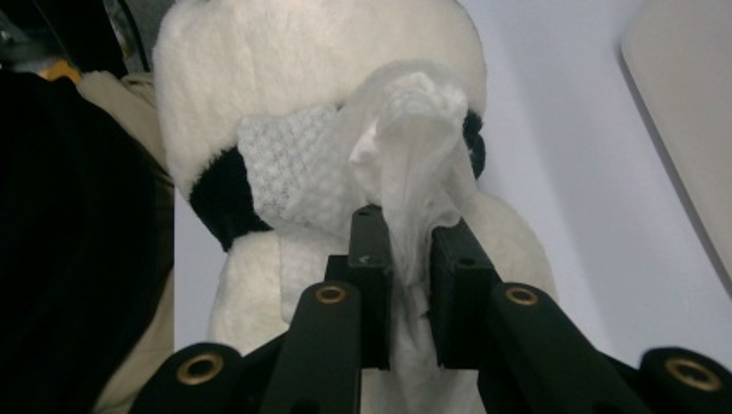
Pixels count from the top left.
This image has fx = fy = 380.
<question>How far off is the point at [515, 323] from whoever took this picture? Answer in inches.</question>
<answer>2.4</answer>
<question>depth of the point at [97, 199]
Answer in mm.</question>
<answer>288</answer>
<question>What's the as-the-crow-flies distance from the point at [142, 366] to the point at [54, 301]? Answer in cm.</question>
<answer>8.5</answer>
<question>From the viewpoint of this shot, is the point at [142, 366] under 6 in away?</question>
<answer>no</answer>
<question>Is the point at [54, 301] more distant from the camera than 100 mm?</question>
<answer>yes</answer>
